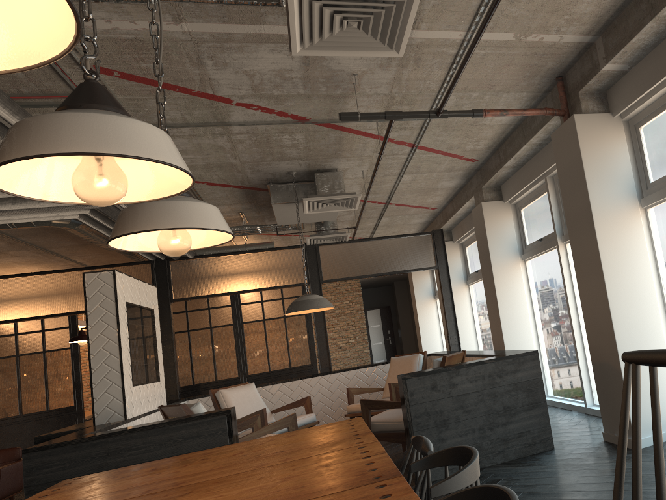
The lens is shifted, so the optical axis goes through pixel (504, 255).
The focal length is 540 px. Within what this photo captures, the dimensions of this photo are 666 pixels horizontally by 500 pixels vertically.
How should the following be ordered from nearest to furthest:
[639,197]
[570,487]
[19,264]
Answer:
[570,487]
[639,197]
[19,264]

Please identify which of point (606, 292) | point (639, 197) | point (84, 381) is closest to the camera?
point (606, 292)

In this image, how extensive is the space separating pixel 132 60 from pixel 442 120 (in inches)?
98.6

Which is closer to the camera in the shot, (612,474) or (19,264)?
(612,474)

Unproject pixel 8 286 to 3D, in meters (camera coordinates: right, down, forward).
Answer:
(-6.31, 0.40, 6.89)

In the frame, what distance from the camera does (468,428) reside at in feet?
14.1

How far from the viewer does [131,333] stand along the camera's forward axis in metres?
4.94

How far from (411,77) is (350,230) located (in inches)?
224

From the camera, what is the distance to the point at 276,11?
10.3ft

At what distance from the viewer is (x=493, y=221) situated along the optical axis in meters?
7.03

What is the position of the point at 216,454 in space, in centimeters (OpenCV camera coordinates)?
(-113, 78, 213)

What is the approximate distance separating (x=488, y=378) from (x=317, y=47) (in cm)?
275

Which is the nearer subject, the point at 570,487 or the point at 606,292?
the point at 570,487

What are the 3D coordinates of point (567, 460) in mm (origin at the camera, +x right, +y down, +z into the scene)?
(482, 1554, 4103)

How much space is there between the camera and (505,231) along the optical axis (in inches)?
278

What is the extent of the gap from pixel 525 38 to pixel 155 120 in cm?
294

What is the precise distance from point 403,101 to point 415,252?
4.28 meters

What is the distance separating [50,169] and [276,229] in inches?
256

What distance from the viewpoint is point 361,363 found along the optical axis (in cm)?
1267

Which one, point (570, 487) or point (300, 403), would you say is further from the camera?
point (300, 403)

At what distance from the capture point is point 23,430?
7522mm

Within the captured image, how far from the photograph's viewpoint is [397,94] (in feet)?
14.7

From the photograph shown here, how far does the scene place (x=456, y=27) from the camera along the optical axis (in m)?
3.63
